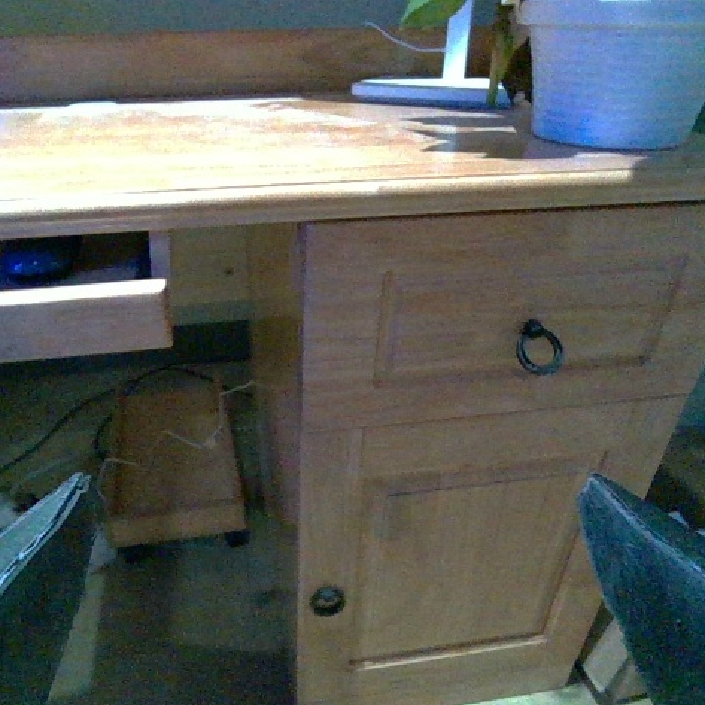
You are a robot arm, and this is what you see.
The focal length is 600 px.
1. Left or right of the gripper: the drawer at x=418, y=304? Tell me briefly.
Right, judging by the image.
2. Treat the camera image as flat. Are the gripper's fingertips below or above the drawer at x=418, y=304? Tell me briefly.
In the camera image, the gripper's fingertips are below the drawer at x=418, y=304.
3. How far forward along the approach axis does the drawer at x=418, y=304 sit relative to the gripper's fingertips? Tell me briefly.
Looks like 37.2 cm.
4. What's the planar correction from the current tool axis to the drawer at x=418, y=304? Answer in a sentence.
It's 10.1 cm to the right and 13.2 cm down in the gripper's frame.
